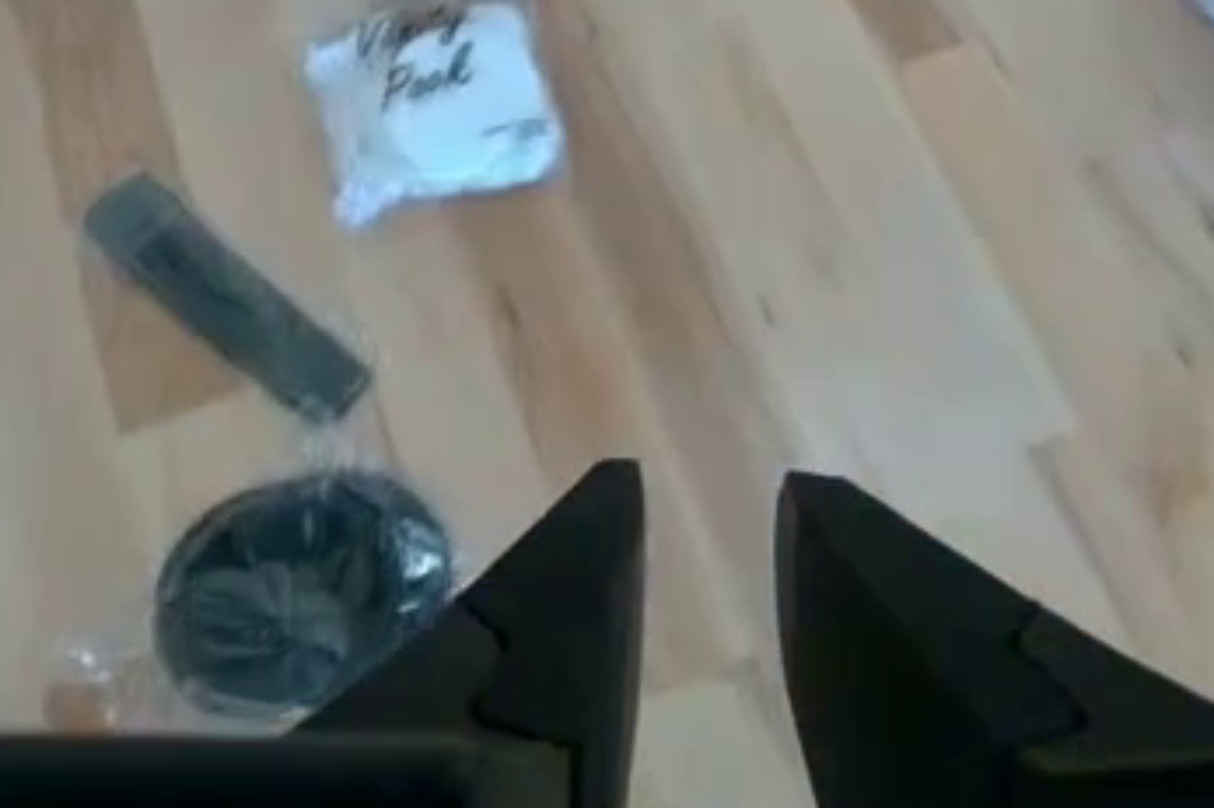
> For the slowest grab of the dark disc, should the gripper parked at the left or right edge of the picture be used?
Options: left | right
right
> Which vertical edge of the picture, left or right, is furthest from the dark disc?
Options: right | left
right
